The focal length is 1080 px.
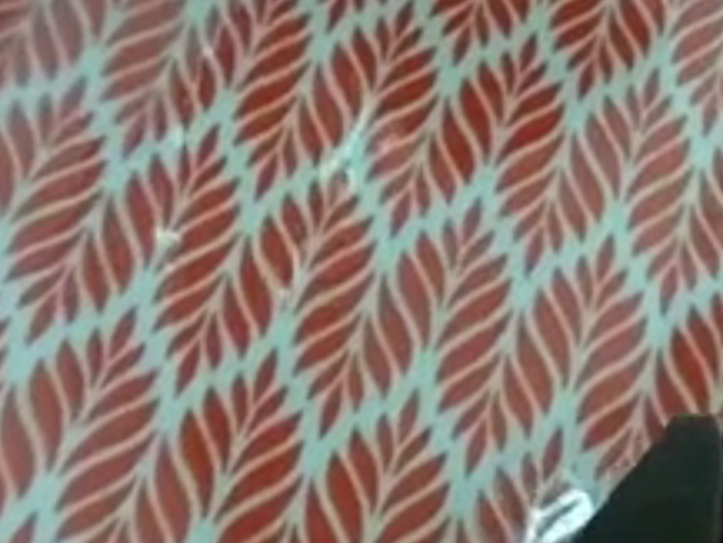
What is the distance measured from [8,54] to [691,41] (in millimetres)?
82

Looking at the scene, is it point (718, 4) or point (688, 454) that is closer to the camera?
point (688, 454)

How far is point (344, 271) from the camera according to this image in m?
0.130

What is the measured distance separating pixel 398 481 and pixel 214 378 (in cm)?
2.4

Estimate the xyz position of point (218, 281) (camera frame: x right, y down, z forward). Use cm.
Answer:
(-1.5, 0.1, 13.1)

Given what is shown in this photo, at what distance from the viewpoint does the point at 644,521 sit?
0.077 meters

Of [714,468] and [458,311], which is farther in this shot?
[458,311]

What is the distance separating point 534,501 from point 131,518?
4.3cm

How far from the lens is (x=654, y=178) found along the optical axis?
129 mm

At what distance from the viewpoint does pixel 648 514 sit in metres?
0.078

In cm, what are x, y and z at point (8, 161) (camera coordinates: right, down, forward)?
(-3.9, -1.3, 13.6)

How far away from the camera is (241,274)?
131mm

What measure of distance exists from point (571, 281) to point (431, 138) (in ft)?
0.081

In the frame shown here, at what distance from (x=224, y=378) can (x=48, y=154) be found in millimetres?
34

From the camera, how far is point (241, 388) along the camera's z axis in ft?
0.419

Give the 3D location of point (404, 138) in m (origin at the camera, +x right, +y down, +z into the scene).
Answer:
(0.006, -0.016, 0.134)

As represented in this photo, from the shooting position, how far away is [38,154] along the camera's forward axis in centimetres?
13.6

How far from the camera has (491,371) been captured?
12.6 cm

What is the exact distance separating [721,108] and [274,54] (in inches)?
2.20

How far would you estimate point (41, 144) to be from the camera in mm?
137

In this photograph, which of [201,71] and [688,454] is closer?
[688,454]
